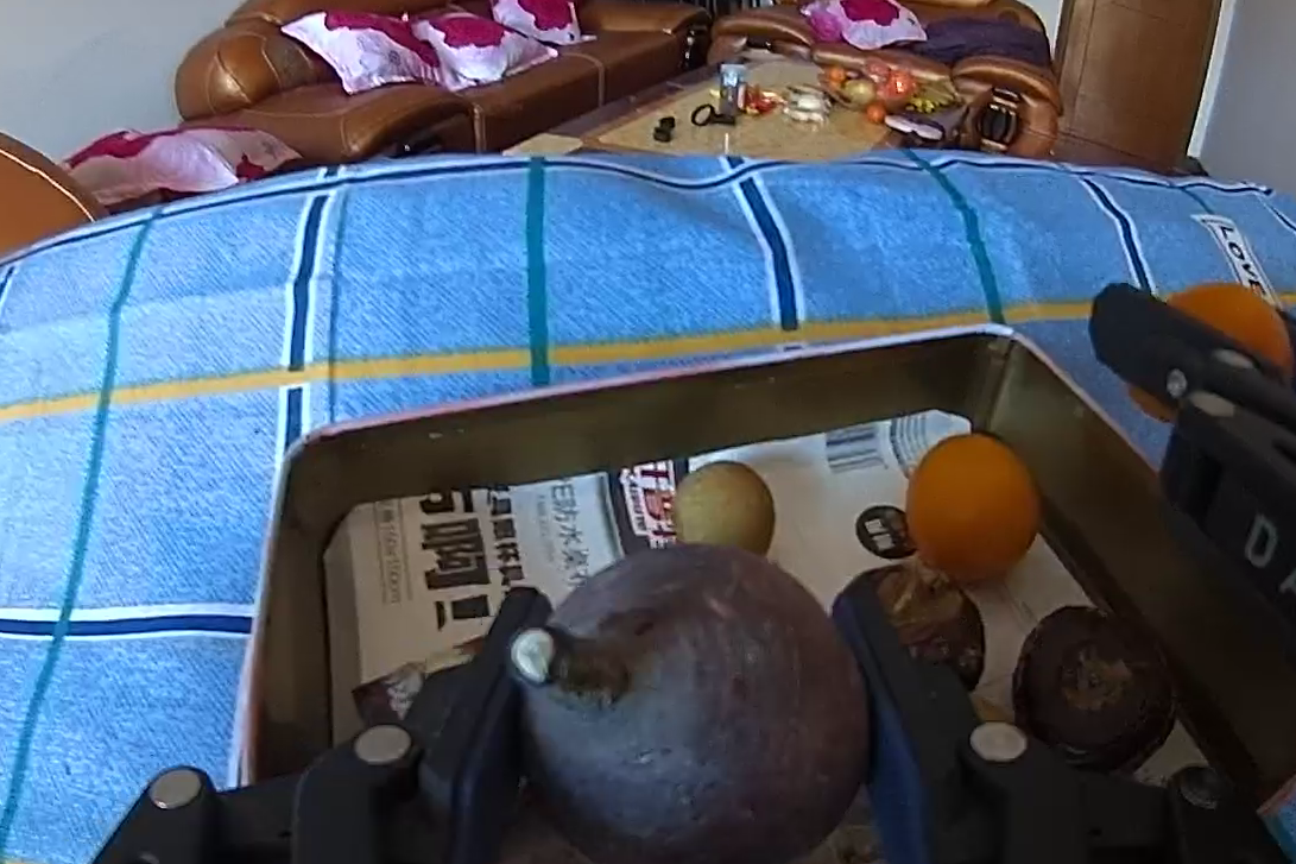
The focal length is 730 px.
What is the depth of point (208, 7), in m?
1.680
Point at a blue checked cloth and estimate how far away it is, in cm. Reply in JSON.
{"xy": [533, 272], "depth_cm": 22.1}
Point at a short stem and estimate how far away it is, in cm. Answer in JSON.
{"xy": [588, 672], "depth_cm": 7.8}
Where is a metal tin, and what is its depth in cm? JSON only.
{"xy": [590, 417], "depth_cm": 17.3}
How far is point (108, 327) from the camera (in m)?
0.192
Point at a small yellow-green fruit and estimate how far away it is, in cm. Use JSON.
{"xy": [726, 506], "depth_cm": 16.8}
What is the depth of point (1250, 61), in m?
2.515
